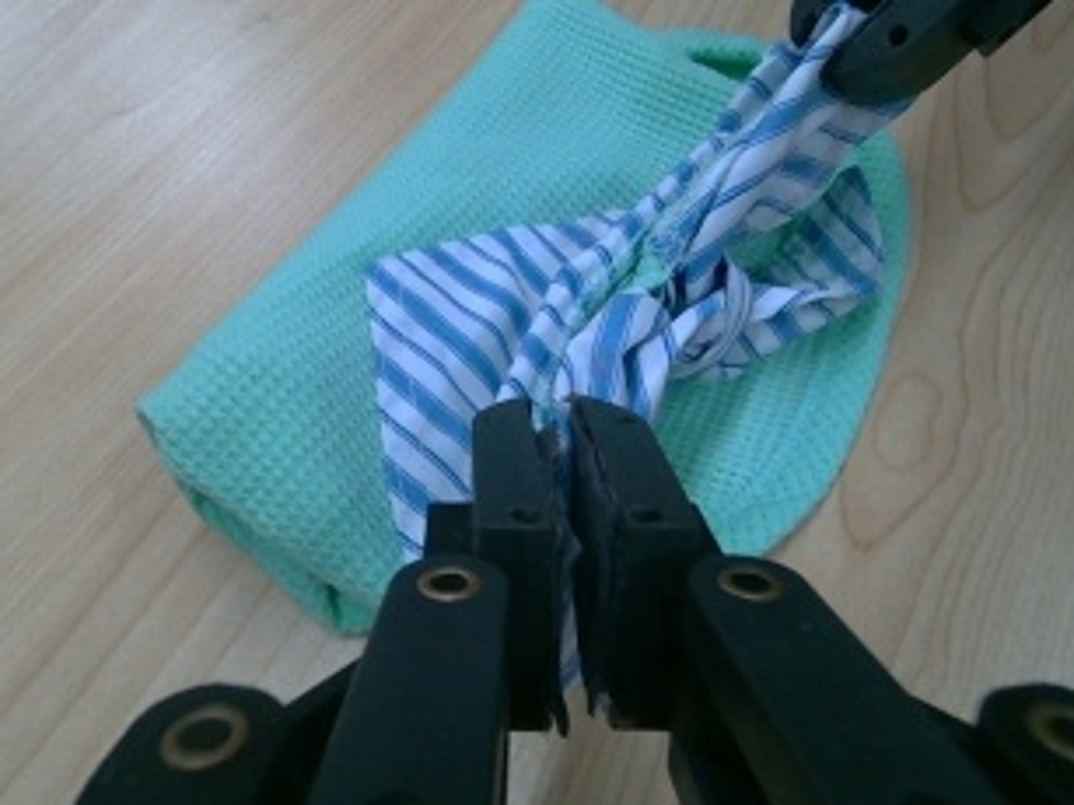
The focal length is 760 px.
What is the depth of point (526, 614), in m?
0.08
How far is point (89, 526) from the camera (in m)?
0.16
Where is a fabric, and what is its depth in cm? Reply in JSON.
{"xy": [589, 99], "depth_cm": 19.5}
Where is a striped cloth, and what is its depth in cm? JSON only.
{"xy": [512, 295], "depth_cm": 15.9}
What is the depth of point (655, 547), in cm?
7.5
